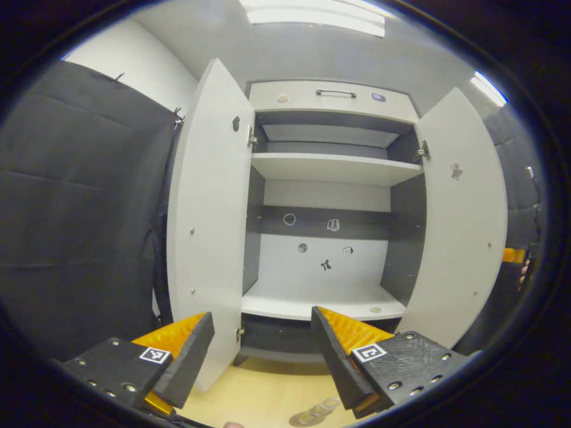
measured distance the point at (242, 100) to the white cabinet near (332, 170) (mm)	345
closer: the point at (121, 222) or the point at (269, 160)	point at (269, 160)
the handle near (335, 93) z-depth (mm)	450
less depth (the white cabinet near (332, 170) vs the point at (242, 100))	point at (242, 100)
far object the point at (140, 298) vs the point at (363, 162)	point at (140, 298)
